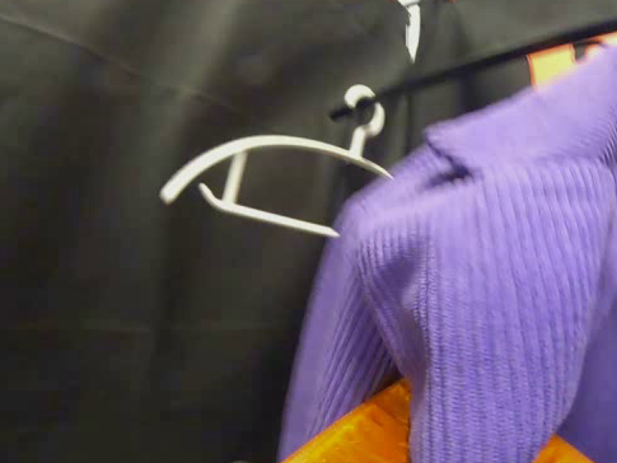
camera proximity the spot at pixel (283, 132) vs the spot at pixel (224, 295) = The spot at pixel (224, 295).
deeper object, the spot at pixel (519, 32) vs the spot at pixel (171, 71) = The spot at pixel (519, 32).
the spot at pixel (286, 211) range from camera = 706 mm.
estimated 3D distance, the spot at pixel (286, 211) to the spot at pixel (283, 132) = 157 mm.
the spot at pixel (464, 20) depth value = 888 mm.
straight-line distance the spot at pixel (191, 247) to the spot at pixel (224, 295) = 96 mm.
